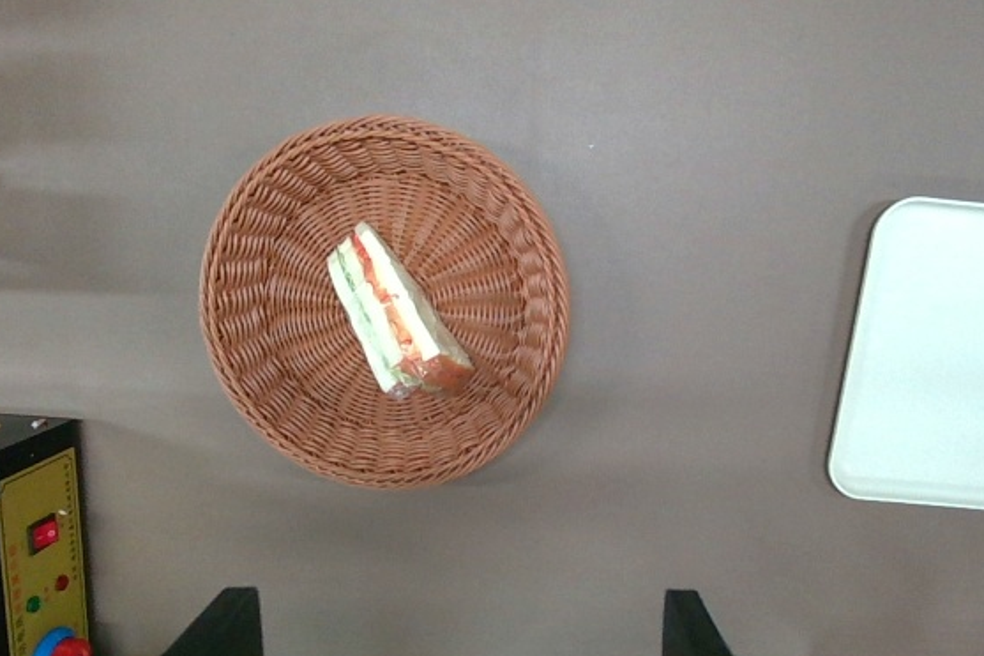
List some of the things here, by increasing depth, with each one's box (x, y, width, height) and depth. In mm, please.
wrapped sandwich: [327, 221, 146, 177], 479 mm
brown wicker basket: [201, 117, 368, 371], 590 mm

